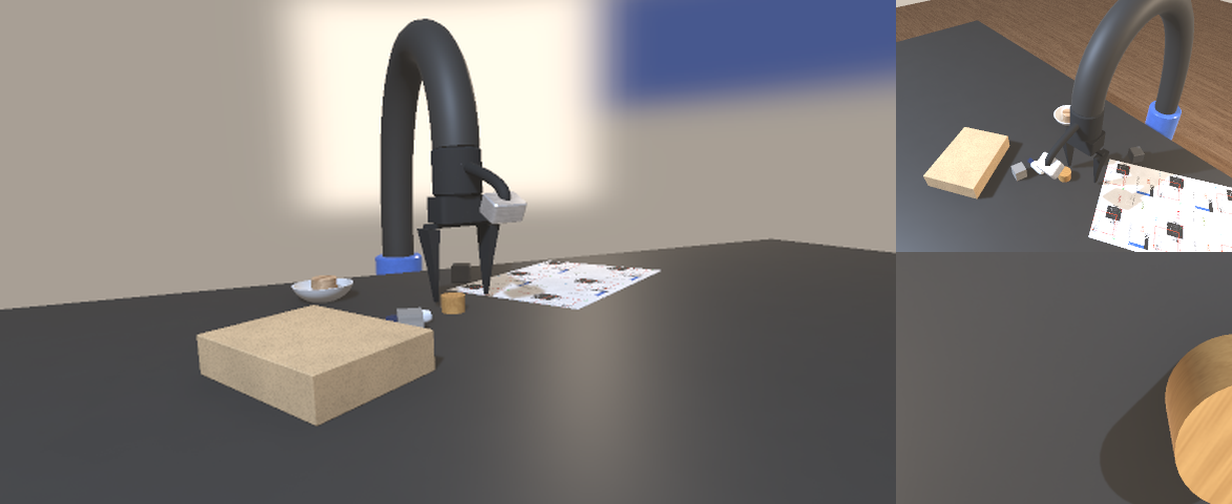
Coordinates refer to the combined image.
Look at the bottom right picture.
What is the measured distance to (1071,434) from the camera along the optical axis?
139mm

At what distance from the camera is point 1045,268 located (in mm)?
121

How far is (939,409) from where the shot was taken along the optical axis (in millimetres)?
138

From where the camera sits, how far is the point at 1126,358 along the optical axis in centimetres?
13.0

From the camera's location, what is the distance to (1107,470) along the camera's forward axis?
14.4 cm

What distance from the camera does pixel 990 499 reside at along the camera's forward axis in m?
0.150

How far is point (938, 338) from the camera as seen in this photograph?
0.426ft

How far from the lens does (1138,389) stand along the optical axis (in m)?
0.133

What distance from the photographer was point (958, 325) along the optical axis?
12.8 centimetres
